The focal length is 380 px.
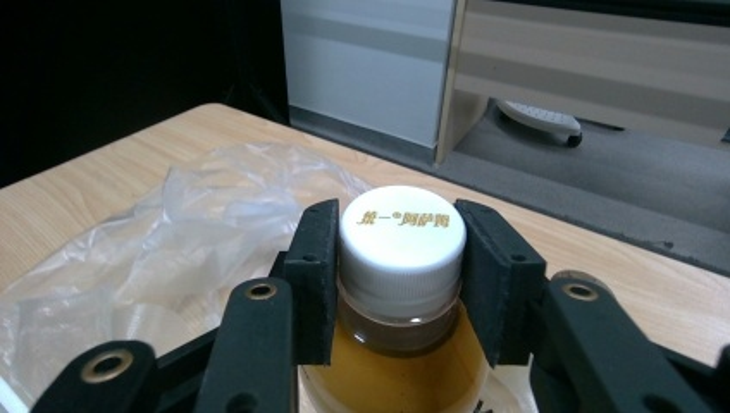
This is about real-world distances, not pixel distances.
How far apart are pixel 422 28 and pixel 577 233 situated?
1095 mm

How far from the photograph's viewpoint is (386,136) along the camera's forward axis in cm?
156.7

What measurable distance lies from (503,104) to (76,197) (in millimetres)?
1715

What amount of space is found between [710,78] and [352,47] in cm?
109.0

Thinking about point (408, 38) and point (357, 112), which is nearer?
point (408, 38)

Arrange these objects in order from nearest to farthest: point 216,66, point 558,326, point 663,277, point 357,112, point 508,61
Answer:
point 558,326
point 663,277
point 508,61
point 216,66
point 357,112

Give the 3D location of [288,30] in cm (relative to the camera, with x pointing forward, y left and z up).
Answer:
(153.8, 31.3, 72.6)

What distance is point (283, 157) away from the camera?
0.951ft

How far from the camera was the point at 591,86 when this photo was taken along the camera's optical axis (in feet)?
3.697

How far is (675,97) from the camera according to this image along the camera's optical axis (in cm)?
103.4

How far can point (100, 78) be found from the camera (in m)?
1.154

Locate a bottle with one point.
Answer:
[402,258]

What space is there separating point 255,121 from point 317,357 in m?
0.499

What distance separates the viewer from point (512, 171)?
1516mm

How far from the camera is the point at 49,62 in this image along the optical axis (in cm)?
104.2

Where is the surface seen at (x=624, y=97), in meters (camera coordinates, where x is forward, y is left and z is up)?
(1.098, -0.768, 0.322)

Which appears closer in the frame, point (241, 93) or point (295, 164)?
point (295, 164)

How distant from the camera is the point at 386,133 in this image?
61.66 inches
